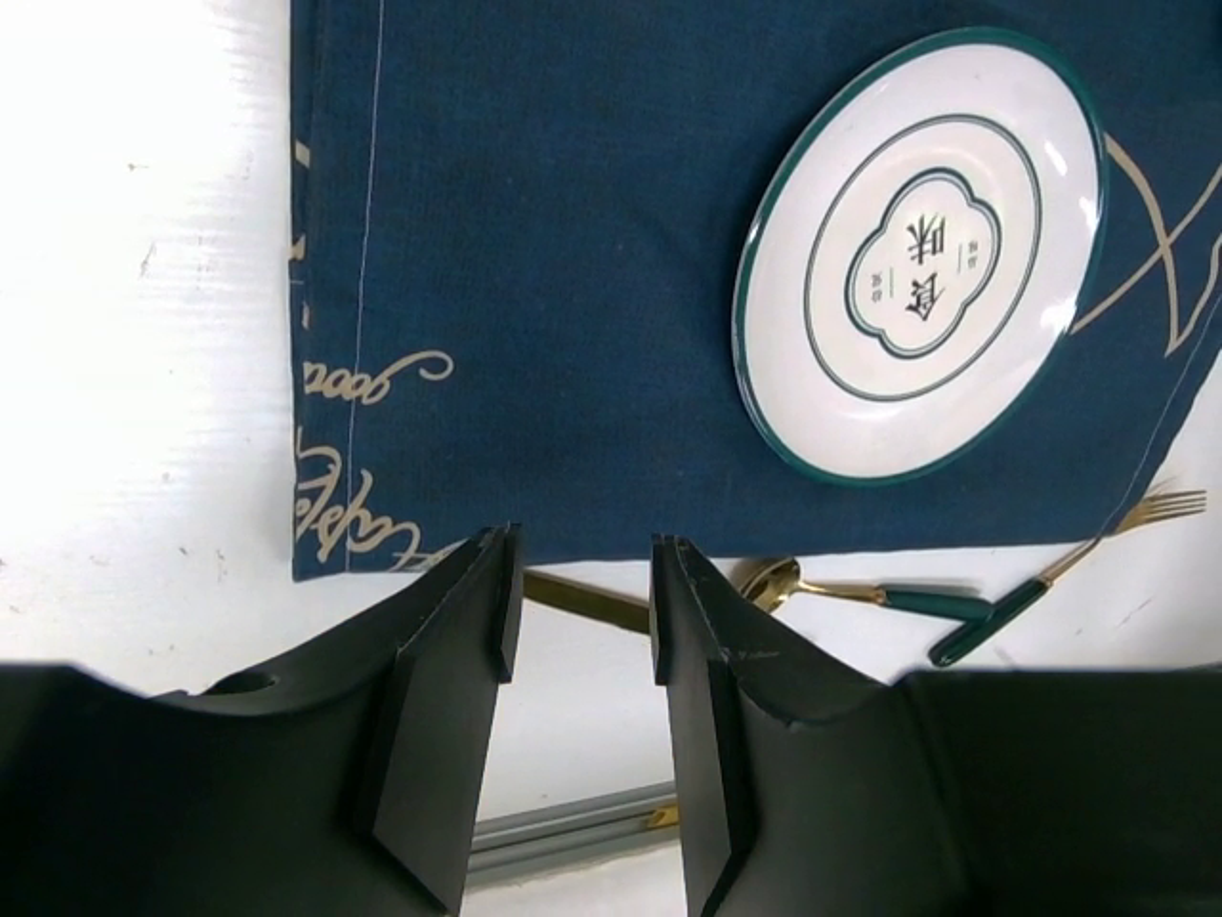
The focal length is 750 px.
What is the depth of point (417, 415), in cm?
26.1
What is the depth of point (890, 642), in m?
0.431
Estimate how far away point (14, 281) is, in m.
0.204
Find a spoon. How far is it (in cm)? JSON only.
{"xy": [774, 581], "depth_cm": 36.5}
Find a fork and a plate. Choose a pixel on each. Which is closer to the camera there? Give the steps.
Fork: at (1156, 507), depth ≈ 46.2 cm
Plate: at (923, 239), depth ≈ 30.2 cm
Comparison: 30.2 < 46.2
Answer: plate
